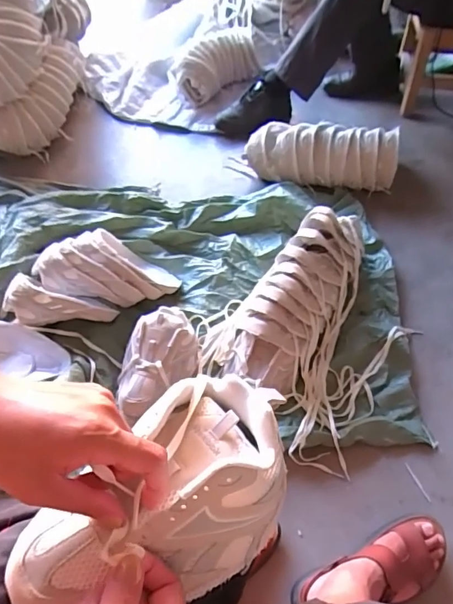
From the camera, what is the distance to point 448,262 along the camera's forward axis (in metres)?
1.113

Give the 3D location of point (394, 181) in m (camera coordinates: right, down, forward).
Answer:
(0.480, -0.338, 1.263)

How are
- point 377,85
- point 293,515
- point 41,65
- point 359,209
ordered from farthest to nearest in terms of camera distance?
point 377,85, point 41,65, point 359,209, point 293,515

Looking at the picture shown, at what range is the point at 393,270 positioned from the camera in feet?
3.480

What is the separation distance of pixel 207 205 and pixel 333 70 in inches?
27.72

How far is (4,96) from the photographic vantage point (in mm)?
1245

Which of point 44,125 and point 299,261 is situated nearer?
point 299,261

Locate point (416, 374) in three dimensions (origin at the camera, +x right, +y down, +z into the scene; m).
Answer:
(0.401, 0.153, 0.897)

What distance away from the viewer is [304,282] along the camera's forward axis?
0.874 meters

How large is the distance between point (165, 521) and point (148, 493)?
22mm

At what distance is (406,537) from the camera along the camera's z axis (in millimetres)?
679

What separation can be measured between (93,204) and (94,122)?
423 millimetres

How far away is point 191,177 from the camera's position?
1374 mm

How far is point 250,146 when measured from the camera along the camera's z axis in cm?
126.5

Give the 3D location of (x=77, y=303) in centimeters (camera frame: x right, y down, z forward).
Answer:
(-30.2, 0.7, 95.0)

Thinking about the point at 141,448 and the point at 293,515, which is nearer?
the point at 141,448

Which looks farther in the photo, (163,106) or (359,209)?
(163,106)

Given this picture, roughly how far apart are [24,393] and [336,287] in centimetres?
73.7

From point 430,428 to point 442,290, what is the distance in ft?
1.240

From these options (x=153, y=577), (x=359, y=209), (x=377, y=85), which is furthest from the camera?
(x=377, y=85)

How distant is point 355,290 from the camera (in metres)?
1.004

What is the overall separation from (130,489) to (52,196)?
3.433 ft

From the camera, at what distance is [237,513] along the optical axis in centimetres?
30.3
